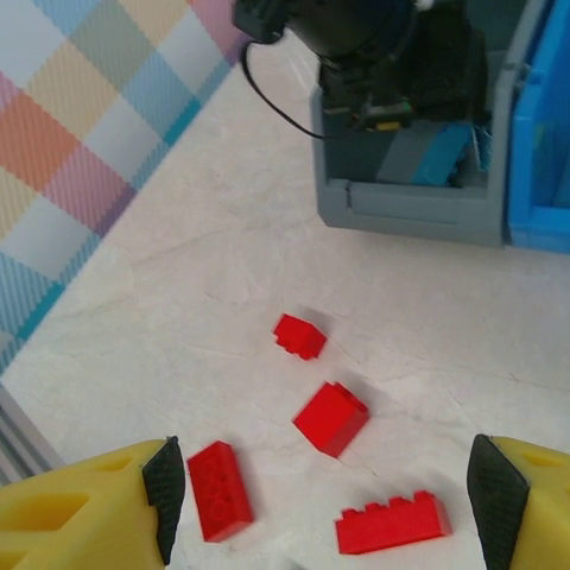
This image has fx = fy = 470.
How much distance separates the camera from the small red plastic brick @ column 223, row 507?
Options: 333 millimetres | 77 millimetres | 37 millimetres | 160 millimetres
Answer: 333 millimetres
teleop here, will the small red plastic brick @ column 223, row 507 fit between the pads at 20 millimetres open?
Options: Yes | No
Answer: No
